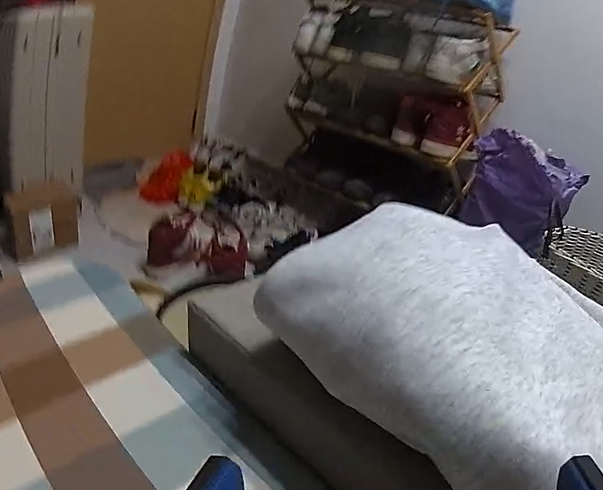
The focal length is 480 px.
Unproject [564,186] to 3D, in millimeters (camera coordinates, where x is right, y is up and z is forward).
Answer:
(494, 131, 821)

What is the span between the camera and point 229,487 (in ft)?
0.308

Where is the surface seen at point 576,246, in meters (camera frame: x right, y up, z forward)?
(0.519, 0.013, 0.812)

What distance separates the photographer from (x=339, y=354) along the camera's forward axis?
0.223m

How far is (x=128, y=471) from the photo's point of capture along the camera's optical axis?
9.19 inches

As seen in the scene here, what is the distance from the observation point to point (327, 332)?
22.9 centimetres

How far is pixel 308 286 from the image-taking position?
24.4 cm

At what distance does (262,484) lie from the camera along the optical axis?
236 millimetres

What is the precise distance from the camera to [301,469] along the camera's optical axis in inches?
9.79

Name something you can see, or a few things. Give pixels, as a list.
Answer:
- low grey table (238, 330)
- light grey garment (493, 346)
- checked rug (13, 416)

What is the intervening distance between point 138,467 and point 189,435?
39 millimetres

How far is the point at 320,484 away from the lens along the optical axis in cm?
24.0
